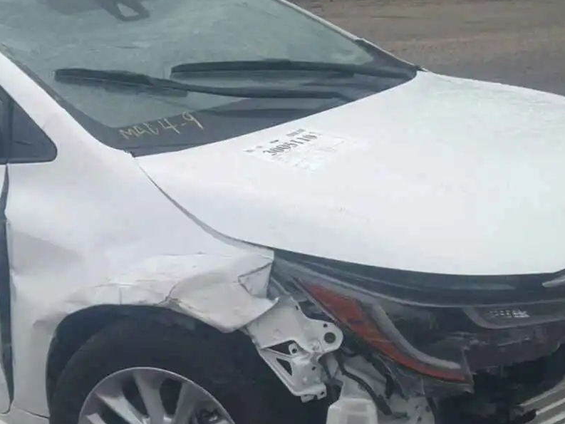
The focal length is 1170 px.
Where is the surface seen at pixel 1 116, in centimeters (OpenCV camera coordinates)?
(-84, -29, 348)

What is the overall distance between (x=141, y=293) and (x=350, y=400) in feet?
2.05

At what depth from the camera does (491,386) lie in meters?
2.94

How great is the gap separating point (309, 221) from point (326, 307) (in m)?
0.24

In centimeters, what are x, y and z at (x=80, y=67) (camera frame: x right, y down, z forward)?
(-63, -45, 365)

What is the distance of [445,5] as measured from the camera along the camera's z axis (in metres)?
20.0

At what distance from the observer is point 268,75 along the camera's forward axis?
13.0ft

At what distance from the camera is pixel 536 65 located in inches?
467

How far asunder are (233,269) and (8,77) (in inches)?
39.5

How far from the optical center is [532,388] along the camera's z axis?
9.67 ft

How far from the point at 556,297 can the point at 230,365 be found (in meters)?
0.84

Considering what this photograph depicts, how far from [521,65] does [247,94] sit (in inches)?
341

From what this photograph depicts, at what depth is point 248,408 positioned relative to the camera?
303 cm

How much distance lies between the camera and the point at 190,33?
409 centimetres

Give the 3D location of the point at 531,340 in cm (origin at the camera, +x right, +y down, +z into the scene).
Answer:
(61, 32, 291)

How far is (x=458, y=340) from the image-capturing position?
2880 mm

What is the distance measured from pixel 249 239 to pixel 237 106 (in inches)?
30.4

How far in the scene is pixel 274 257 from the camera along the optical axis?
302cm
